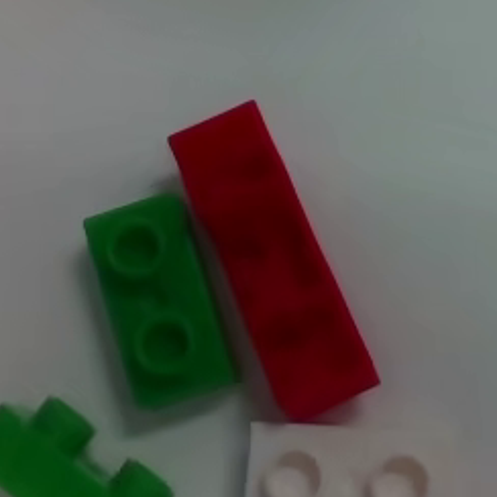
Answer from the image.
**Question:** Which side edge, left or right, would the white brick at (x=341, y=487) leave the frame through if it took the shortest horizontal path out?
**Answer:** right

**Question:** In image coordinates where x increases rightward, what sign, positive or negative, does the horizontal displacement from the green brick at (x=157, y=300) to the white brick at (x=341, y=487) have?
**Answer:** positive

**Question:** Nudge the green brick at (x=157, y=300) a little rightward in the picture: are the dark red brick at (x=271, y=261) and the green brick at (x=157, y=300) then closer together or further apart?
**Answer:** closer together

